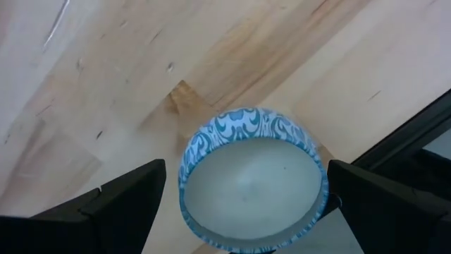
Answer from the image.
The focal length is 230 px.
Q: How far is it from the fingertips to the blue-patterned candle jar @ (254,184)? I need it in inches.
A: 0.6 inches
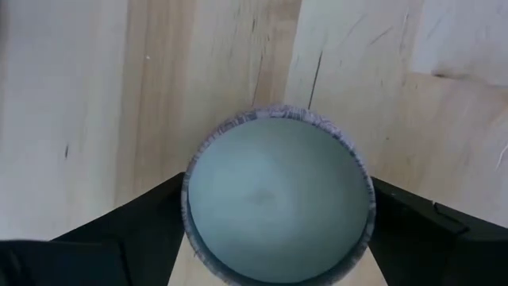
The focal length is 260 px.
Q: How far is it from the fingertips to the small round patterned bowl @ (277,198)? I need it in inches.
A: 0.7 inches
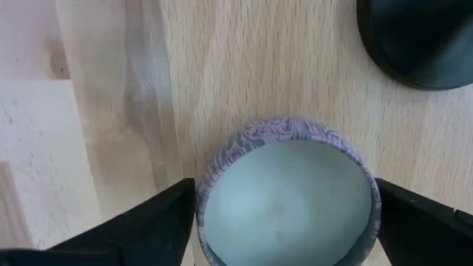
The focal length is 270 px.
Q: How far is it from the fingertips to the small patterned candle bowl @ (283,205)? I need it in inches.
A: 0.4 inches
